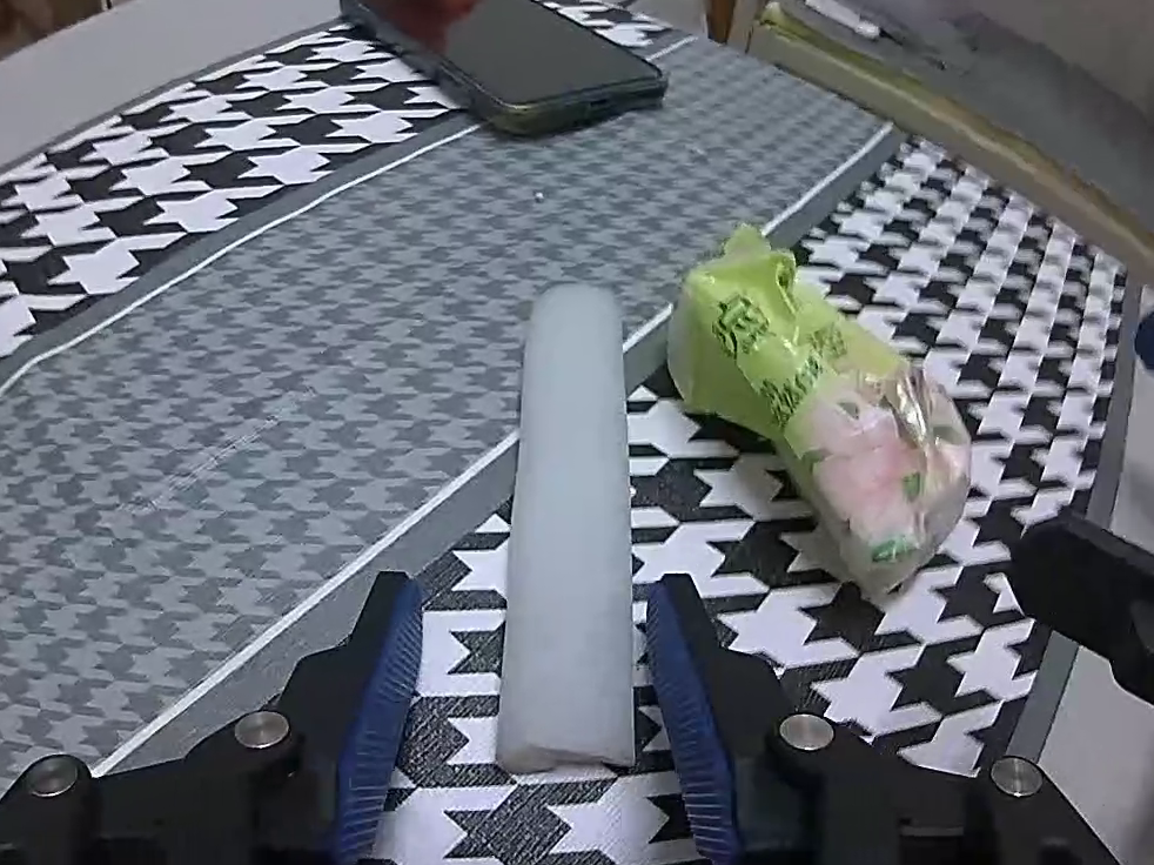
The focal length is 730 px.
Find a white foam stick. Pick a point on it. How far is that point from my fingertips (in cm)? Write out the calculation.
Where the fingertips would meet: pixel (529, 595), depth ≈ 13.1 cm
White foam stick: pixel (571, 530), depth ≈ 13.1 cm
Ahead = object depth − fingertip depth = 13.1 − 13.1 = 0.0 cm
Right of the fingertips ≈ 0.8 cm
Down from the fingertips ≈ -1.2 cm
Straight-line distance = √(ahead² + right² + down²) = √(0.0² + 0.8² + (-1.2)²) = 1.4 cm
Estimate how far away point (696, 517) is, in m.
0.15
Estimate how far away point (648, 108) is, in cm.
26.1
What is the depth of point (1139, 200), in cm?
88.7
